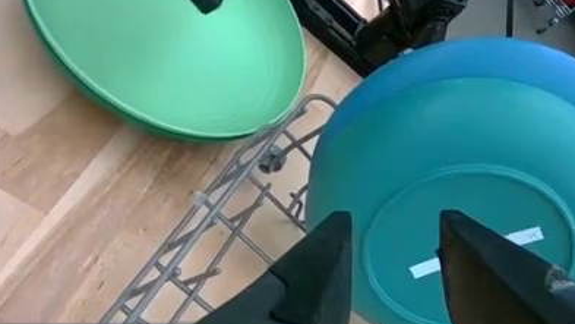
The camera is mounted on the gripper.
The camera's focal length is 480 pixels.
Which object has the greater depth, pixel (274, 169) or pixel (335, 93)?
Answer: Pixel (335, 93) is the farther one.
Find the depth of pixel (97, 156). I need it in mm.
Answer: The depth is 379 mm.
camera to pixel (499, 299) distance pls
I need it in mm.
Answer: It's roughly 67 mm from the lens.
